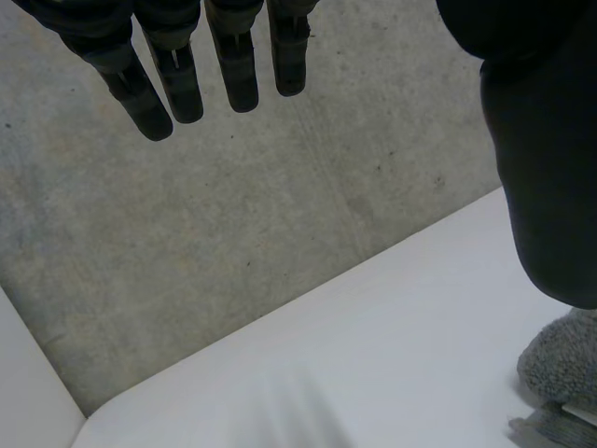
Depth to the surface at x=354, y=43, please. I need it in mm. roughly 685 mm
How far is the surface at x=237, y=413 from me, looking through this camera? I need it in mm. roughly 417 mm
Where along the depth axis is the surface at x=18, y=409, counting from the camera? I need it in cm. roughly 47.5 cm
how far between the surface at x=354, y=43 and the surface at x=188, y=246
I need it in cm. roughly 48.6 cm
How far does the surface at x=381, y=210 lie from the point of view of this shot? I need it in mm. roughly 728 mm
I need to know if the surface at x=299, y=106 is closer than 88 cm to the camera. yes
